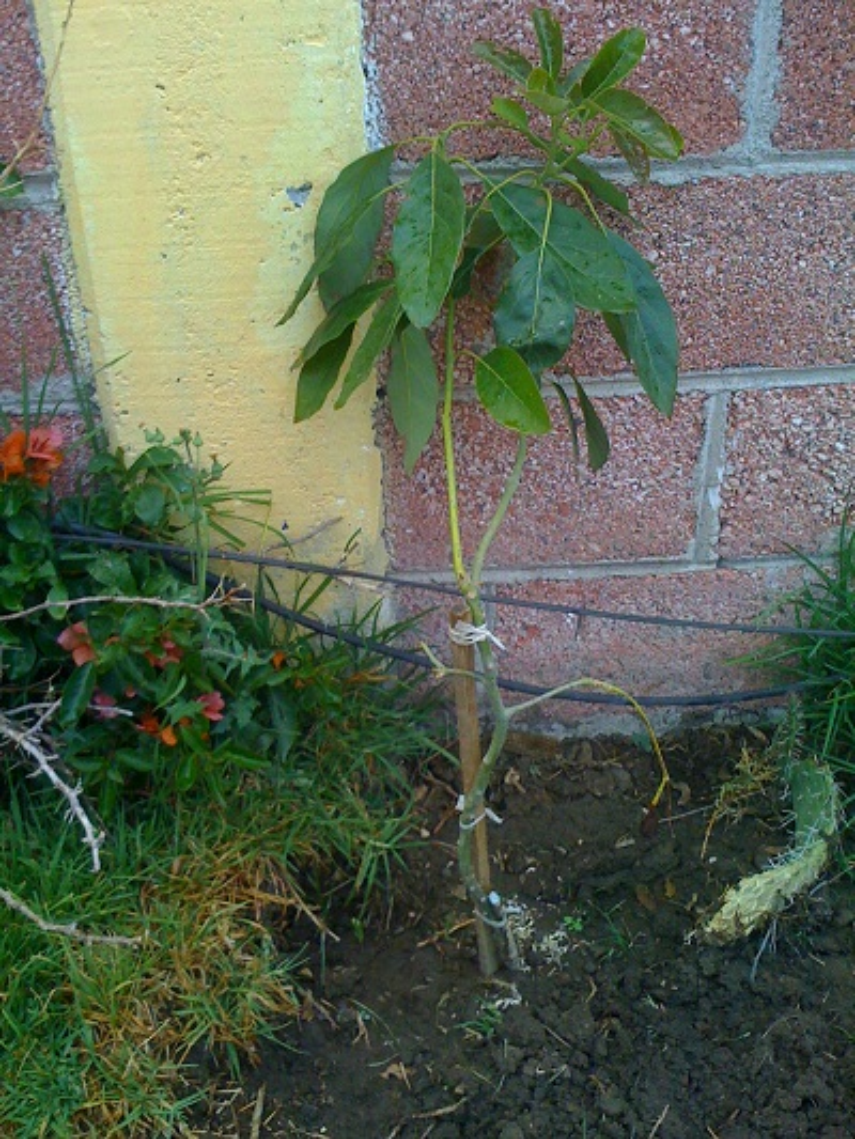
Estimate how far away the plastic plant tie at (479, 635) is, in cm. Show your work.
Edges: (448, 634), (502, 642)
Actual size ≈ 6.0 cm
Size in the image = √((502 - 448)² + (642 - 634)²) = 55 px
Focal length ≈ 1180 px
Depth = focal length · actual size / size in the image = 1180 · 6.0 / 55 = 128.7 cm
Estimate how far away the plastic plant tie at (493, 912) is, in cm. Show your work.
Edges: (495, 891), (495, 928)
Actual size ≈ 4.8 cm
Size in the image = 928 - 891 = 37 px
Depth = focal length · actual size / size in the image = 1180 · 4.8 / 37 = 153.1 cm
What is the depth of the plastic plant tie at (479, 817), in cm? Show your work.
Edges: (456, 801), (502, 824)
Actual size ≈ 6.3 cm
Size in the image = √((502 - 456)² + (824 - 801)²) = 51 px
Depth = focal length · actual size / size in the image = 1180 · 6.3 / 51 = 145.8 cm
